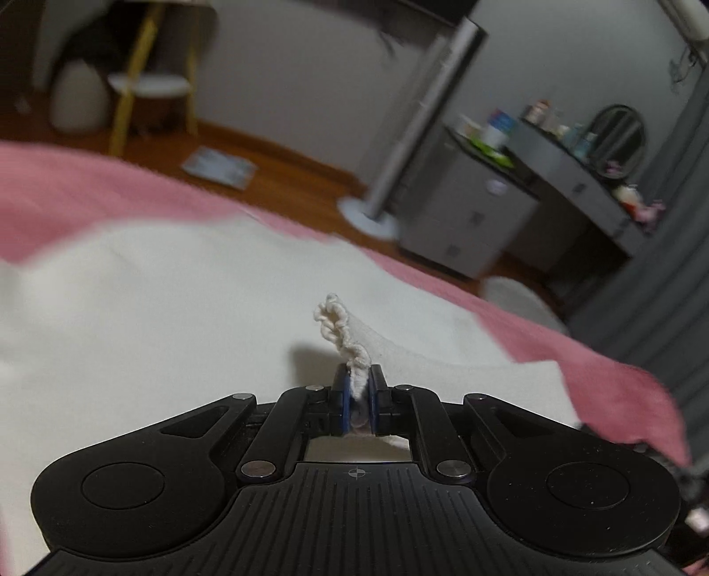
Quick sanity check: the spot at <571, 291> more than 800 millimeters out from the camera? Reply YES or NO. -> YES.
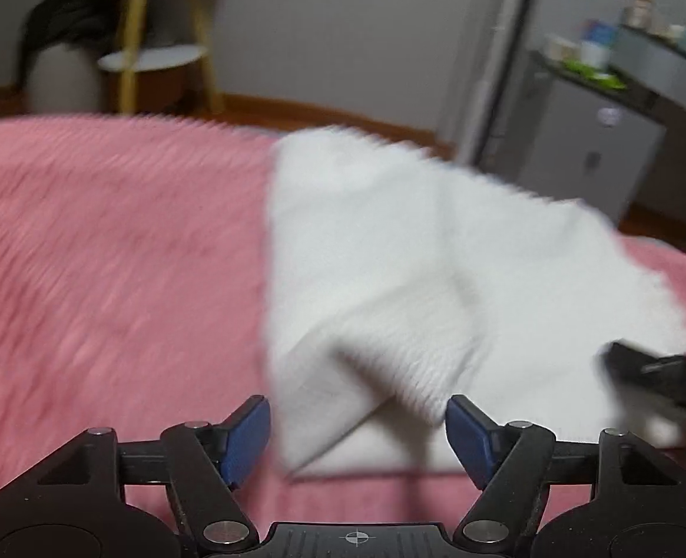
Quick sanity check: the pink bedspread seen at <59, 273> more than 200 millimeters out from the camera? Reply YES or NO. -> YES.
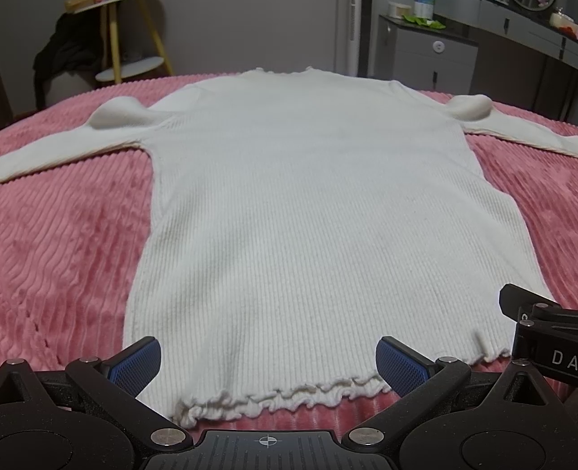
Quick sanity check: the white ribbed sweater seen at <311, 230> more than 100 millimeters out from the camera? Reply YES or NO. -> YES.
